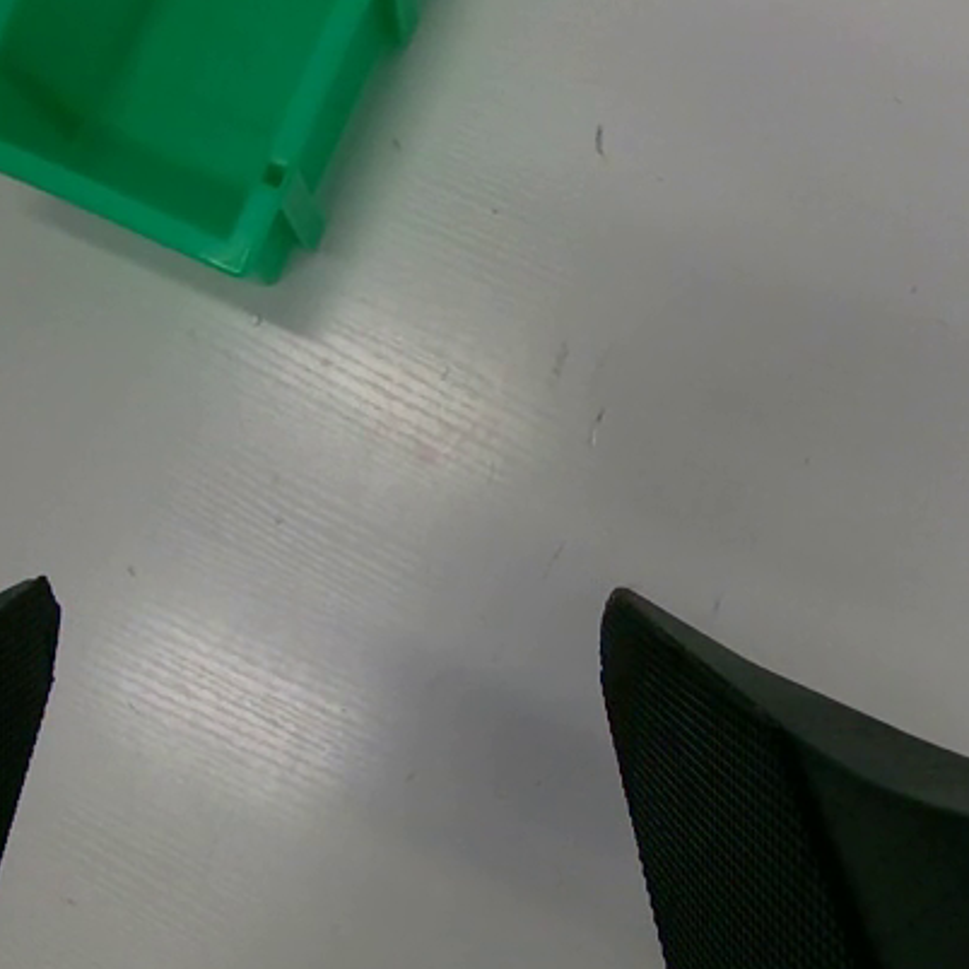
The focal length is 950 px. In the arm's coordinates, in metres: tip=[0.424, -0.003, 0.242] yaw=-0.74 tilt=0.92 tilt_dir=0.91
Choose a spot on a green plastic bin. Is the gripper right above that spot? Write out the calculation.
Green plastic bin: at (167, 59)
Spot straight below the gripper: (409, 551)
Error right in the picture ≈ -0.101 m
Error up in the picture ≈ 0.202 m
Picture right, in the arm's axes = (cos(yaw), sin(yaw)) = (cos(-0.74), sin(-0.74)) = (0.738, -0.674)
Picture up, in the arm's axes = (-sin(yaw), cos(yaw)) = (0.674, 0.738)
Move = error right × picture right + error up × picture up = -0.101 × (0.738, -0.674) + 0.202 × (0.674, 0.738) = (0.062, 0.217) m
New position = tip + move = (0.424, -0.003) + (0.062, 0.217) = (0.486, 0.214) m
Length of the move = √(0.062² + 0.217²) = 0.226 m
Lined up (within 0.02 m)? 0.226 ≥ 0.02, so no
